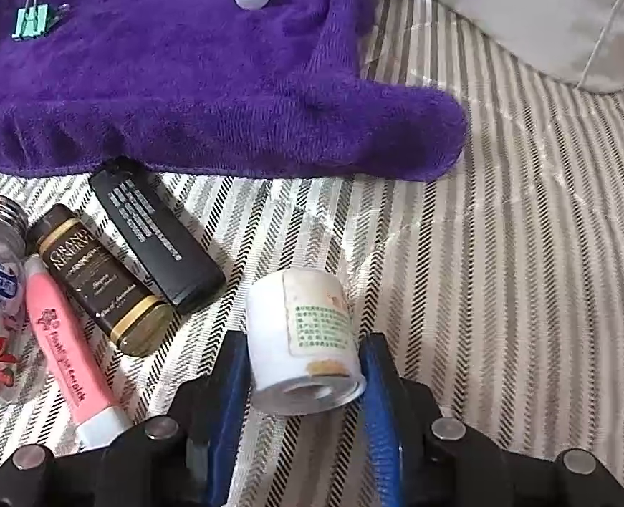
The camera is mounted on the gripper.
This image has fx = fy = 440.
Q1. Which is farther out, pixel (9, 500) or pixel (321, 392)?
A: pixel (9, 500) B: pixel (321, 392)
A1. B

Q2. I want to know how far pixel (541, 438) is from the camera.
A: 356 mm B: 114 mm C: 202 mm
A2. B

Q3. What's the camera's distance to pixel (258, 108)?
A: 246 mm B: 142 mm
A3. B

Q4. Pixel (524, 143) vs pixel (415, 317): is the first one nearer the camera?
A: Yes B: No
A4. B

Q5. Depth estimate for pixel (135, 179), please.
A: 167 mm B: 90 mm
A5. A

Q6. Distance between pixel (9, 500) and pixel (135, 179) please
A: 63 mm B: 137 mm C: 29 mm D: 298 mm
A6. B

